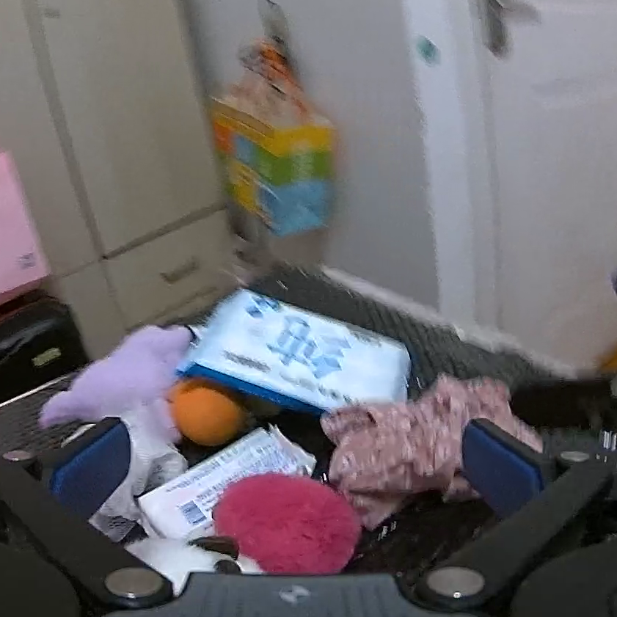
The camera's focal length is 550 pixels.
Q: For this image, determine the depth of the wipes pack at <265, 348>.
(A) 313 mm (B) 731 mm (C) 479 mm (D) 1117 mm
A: (A)
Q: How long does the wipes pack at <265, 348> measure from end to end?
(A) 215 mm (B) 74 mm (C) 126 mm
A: (C)
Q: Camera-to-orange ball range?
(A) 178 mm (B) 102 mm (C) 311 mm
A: (C)
